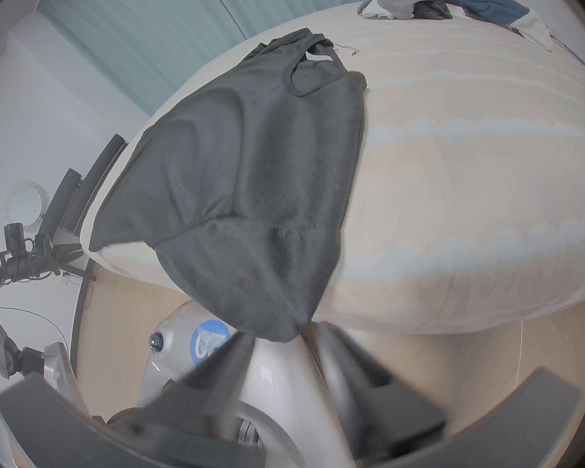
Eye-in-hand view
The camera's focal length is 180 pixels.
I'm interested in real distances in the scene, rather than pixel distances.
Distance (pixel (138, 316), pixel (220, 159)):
110.0cm
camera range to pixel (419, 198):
8.0cm
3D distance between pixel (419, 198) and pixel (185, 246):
15.8cm
